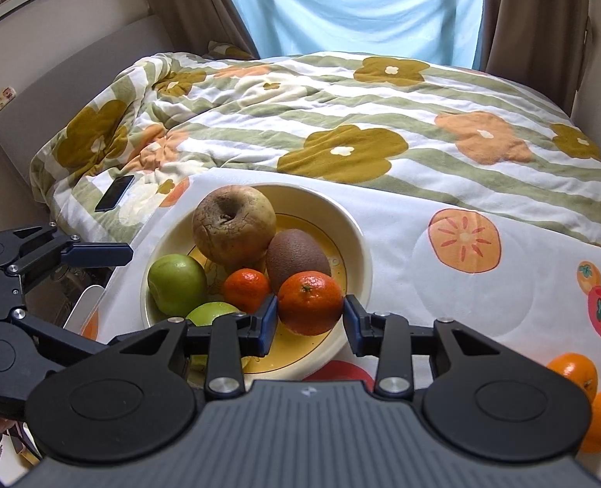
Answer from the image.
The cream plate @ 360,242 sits 0.23 meters from the camera.
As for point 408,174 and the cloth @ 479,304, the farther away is point 408,174.
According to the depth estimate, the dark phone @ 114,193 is 0.69 meters from the camera.
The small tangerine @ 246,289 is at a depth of 0.21 meters.
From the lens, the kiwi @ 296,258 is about 0.22 meters away.
